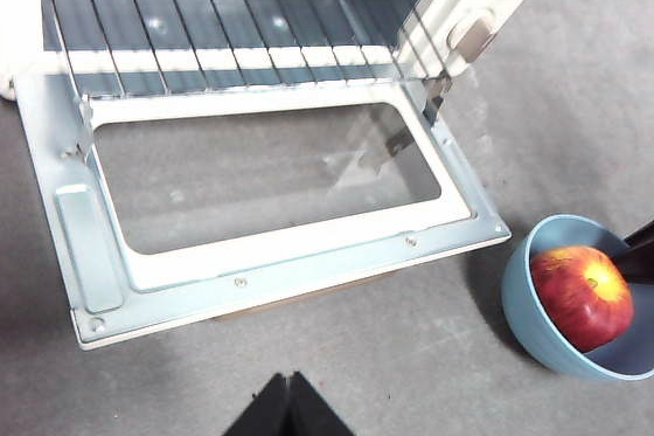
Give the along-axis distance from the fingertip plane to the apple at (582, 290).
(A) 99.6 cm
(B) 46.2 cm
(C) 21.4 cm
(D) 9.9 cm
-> C
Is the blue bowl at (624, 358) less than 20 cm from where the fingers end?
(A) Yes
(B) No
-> B
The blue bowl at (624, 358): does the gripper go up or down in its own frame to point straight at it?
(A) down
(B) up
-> A
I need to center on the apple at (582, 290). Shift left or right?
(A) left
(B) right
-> B
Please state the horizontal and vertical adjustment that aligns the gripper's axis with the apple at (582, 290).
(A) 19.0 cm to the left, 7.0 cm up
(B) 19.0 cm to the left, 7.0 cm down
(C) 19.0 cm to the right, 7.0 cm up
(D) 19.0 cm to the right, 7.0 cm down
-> D
